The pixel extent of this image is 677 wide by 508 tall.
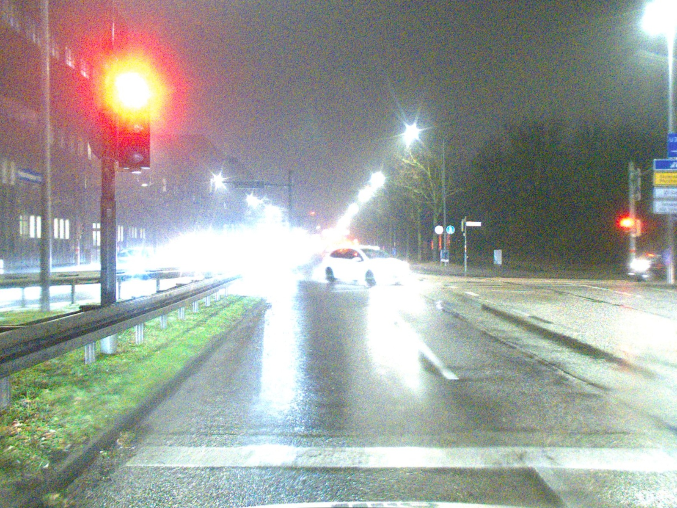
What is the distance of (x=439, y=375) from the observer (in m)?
8.49

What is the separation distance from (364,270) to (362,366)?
18702 mm

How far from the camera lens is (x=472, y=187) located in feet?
177

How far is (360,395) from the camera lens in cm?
743

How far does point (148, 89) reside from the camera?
869cm

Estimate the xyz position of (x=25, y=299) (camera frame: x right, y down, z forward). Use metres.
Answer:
(-6.57, 0.92, 14.46)

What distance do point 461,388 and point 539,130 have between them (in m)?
66.3

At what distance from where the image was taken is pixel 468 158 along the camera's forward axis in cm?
5901

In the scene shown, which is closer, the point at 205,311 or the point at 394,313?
the point at 205,311

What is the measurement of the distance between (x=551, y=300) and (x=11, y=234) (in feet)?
146

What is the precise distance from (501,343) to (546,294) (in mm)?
10955

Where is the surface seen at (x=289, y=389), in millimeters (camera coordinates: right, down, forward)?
(-536, 1425, 7554)

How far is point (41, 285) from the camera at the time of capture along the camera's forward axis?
601 inches

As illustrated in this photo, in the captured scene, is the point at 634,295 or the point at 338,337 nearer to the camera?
the point at 338,337

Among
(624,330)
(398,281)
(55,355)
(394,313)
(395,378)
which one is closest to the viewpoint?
(55,355)

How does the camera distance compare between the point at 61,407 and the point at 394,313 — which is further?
the point at 394,313

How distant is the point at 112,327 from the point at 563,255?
48.6 m

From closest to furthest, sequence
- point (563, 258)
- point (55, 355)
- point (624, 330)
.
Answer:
point (55, 355) → point (624, 330) → point (563, 258)

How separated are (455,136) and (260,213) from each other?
69.1 feet

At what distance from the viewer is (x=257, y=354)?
33.3 ft

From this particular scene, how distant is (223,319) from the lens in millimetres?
12680

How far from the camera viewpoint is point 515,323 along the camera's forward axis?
14.1 meters

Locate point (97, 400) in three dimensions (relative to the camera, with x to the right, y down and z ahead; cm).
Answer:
(-208, 121, 595)
